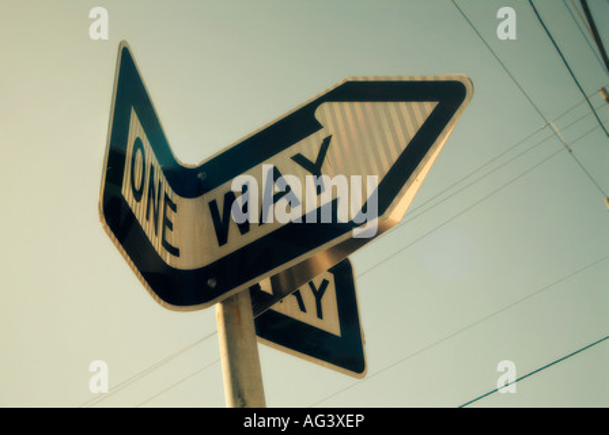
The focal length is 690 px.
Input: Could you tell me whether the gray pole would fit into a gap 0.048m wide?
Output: No
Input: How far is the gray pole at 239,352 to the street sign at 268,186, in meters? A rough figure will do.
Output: Looks like 0.3m.
